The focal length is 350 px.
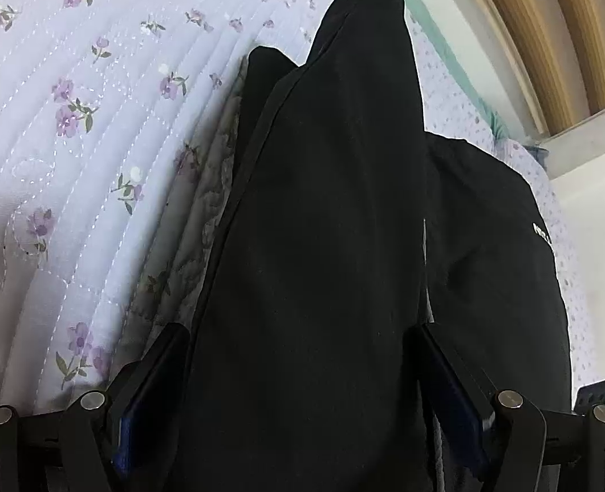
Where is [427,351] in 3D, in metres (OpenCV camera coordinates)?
(0.037, 0.032, 0.099)

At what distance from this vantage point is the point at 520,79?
816 millimetres

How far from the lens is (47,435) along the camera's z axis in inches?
2.17

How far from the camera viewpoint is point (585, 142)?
35.76 inches

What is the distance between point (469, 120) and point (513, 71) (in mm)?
295

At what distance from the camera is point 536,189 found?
84.9 cm

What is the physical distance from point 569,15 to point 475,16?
303mm

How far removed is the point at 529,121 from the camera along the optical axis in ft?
3.098

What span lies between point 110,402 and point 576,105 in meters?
1.351

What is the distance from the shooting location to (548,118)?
36.39 inches

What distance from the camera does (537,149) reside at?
38.98 inches

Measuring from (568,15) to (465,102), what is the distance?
1.455 feet

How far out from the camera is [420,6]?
671 mm

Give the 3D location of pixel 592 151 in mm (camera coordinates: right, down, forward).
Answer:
(1003, -318, 890)

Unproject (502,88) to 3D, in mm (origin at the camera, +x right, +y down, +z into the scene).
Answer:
(593, -462, 857)

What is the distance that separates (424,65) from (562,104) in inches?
26.33

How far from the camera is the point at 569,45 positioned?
68.0cm

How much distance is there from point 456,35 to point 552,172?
60.1cm
